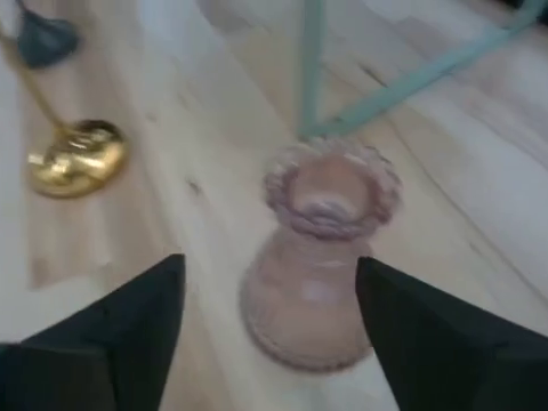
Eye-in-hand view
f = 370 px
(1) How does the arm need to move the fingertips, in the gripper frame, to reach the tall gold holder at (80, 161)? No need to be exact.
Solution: Left by 11 cm, then up by 0 cm, then forward by 13 cm.
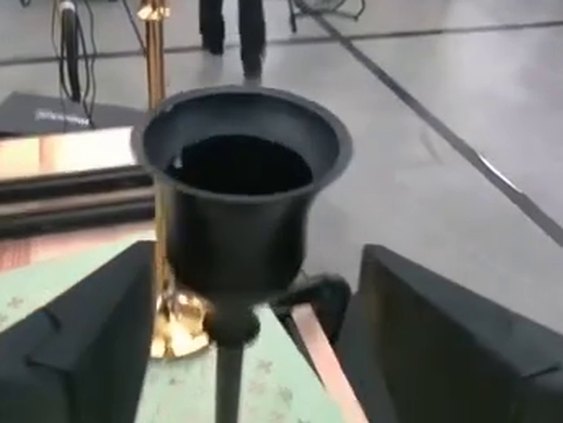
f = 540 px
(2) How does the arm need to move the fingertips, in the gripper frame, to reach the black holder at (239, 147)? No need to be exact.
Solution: Left by 0 cm, then up by 2 cm, then forward by 2 cm.
